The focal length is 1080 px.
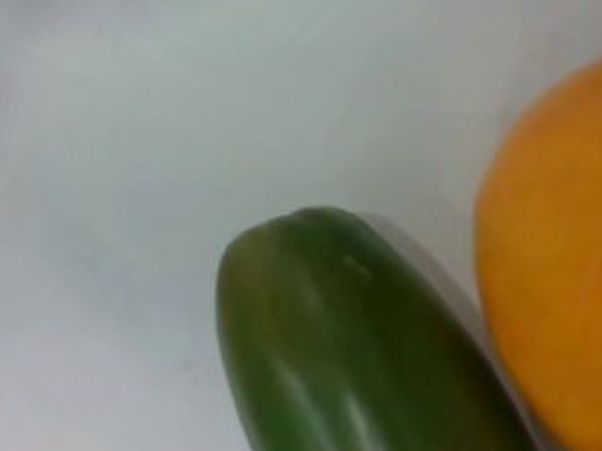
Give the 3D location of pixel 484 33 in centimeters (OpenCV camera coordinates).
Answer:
(4.0, -4.2, 23.8)

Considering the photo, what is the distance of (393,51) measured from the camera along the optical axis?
0.796 ft

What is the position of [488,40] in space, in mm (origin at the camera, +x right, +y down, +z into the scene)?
(41, -41, 237)

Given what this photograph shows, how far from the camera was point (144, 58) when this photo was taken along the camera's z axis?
0.26 meters

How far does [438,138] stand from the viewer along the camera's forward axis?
0.24m

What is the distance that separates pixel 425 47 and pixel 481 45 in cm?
1.2

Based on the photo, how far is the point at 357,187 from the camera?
0.797ft

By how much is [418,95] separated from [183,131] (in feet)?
0.18

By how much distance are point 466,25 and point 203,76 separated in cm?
6.2

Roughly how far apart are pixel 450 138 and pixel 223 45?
58mm

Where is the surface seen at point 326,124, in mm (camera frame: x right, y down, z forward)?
(6, -23, 245)

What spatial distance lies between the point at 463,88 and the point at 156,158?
7.3cm

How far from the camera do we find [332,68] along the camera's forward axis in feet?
0.81

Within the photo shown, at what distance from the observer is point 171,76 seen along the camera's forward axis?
254 mm

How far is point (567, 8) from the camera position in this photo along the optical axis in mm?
234

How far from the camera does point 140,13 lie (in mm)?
257

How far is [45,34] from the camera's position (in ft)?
0.86
